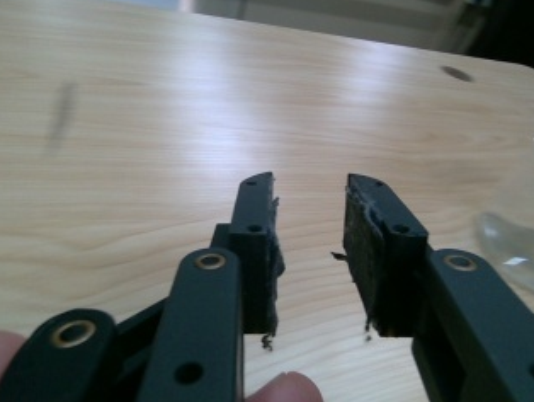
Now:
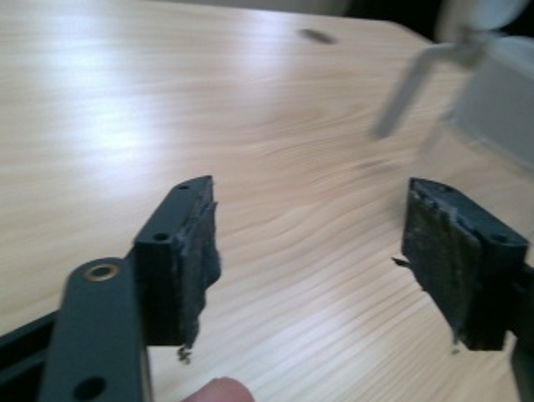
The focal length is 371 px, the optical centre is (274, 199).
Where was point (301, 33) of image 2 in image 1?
[440, 69]
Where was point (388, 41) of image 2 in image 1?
[524, 83]
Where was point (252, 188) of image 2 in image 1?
[412, 186]
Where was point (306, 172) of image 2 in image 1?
[454, 183]
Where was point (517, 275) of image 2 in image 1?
on the gripper
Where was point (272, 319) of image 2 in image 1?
hidden
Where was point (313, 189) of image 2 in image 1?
[460, 197]
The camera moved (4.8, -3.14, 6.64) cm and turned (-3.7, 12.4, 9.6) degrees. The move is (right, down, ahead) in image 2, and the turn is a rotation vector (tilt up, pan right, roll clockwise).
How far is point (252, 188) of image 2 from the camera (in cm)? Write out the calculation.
Same point in image 1: (412, 186)
Lens distortion: small
Without the rotation = (412, 186) rotated by (3.7, -12.4, -9.6) degrees = (321, 148)
Disparity in x = 321 - 252 = 69 px
Pixels from centre = 321 - 274 = 47 px
Depth = (focal length * move right - pixels from centre * move ahead) / disparity = (371 * 4.8 - 47 * 6.64) / 69 = (1780.8 - 312.08) / 69 = 1468.72 / 69 = 21.3 cm
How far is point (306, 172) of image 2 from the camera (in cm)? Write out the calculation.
Same point in image 1: (454, 183)
Lens distortion: small
Without the rotation = (454, 183) rotated by (3.7, -12.4, -9.6) degrees = (358, 140)
Disparity in x = 358 - 306 = 52 px
Pixels from centre = 358 - 274 = 84 px
Depth = (focal length * move right - pixels from centre * move ahead) / disparity = (371 * 4.8 - 84 * 6.64) / 52 = (1780.8 - 557.76) / 52 = 1223.04 / 52 = 23.5 cm
